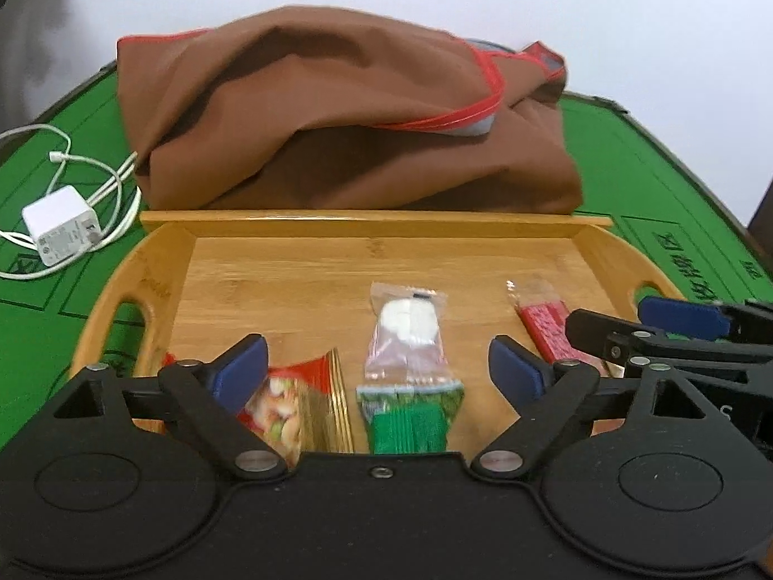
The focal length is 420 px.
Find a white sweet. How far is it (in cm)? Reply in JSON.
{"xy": [410, 319], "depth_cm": 22.0}
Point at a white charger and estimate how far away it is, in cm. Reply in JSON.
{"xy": [63, 223], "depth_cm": 23.8}
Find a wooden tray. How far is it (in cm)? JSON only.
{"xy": [208, 279], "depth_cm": 24.8}
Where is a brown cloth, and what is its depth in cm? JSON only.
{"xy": [292, 105], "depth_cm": 24.4}
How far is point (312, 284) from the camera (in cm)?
25.6
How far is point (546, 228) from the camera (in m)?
0.317
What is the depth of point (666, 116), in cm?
76.2
